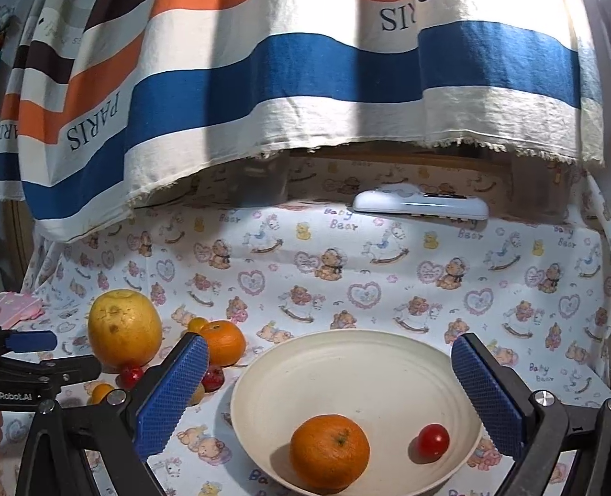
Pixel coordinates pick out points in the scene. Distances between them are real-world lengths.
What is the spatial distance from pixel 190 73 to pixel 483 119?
0.907 feet

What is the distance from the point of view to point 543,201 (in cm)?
25.2

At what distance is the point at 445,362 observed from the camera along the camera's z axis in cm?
23.5

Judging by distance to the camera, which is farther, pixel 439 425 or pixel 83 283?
pixel 83 283

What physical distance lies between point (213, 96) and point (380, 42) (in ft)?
0.663

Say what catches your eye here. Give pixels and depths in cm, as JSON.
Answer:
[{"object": "red cherry tomato", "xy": [432, 441], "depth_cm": 15.1}, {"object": "cream plate", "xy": [355, 357], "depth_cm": 27.5}, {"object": "striped cloth", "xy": [282, 70], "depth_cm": 22.0}]

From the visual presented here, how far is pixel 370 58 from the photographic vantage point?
0.279 m

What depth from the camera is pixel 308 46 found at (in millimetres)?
217

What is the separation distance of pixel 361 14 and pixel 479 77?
6.54 inches

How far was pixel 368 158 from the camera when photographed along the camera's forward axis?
0.413 metres

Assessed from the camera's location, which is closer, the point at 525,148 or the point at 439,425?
the point at 439,425

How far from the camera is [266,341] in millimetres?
325

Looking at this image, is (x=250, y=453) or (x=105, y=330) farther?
(x=105, y=330)

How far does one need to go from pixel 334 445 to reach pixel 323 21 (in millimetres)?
336

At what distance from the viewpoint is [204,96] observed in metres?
0.263

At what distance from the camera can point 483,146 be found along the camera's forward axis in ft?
0.651

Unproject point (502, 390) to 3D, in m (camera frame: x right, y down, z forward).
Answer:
(0.056, 0.042, 0.064)

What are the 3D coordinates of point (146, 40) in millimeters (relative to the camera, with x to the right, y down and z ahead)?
(-167, -208, 210)
